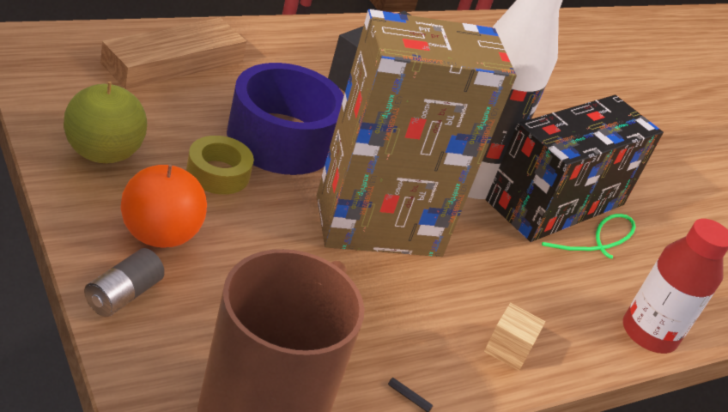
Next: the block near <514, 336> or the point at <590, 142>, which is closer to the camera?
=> block near <514, 336>
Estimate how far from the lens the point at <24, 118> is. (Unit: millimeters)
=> 786
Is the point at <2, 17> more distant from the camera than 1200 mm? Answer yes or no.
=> yes
